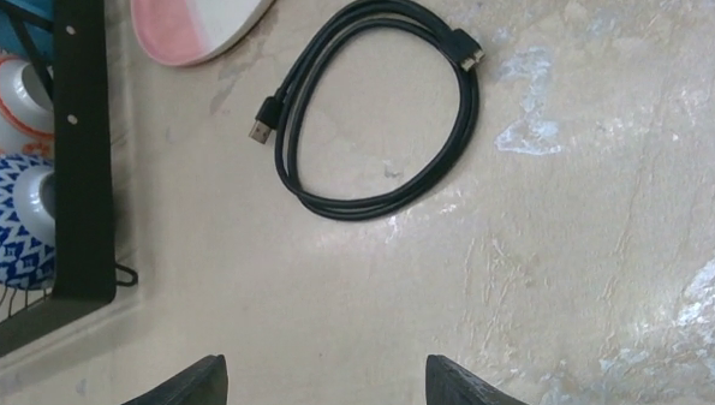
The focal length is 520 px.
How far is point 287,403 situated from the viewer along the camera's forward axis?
0.31 metres

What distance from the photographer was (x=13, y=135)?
0.44m

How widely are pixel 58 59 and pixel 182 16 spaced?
4.34 inches

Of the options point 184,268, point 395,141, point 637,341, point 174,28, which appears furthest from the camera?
point 174,28

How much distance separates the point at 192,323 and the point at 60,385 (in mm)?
191

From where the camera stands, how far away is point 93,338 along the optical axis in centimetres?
43.9

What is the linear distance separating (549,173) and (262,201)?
189 mm

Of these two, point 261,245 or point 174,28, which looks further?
point 174,28

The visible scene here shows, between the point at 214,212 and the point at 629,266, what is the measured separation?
0.894ft

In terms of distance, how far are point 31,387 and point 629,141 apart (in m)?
0.54

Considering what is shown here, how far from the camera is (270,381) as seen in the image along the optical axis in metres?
0.32

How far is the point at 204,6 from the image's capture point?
1.418 ft

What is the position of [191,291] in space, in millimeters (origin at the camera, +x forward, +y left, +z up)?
(379, 124, -66)

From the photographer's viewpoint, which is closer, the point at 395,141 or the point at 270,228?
the point at 395,141

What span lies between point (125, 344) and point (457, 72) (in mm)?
330

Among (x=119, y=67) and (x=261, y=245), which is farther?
(x=119, y=67)

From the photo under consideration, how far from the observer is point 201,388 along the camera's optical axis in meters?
0.12

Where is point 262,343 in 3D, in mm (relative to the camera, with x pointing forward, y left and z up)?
(331, 62, -92)

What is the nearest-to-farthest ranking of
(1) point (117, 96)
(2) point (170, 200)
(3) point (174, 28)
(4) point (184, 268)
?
(4) point (184, 268)
(2) point (170, 200)
(3) point (174, 28)
(1) point (117, 96)

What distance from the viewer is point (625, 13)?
25.3 cm

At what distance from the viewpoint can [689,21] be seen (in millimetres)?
237

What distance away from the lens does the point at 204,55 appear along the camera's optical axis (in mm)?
413

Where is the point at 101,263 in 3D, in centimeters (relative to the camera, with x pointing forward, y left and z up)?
(39.3, 20.0, -4.8)
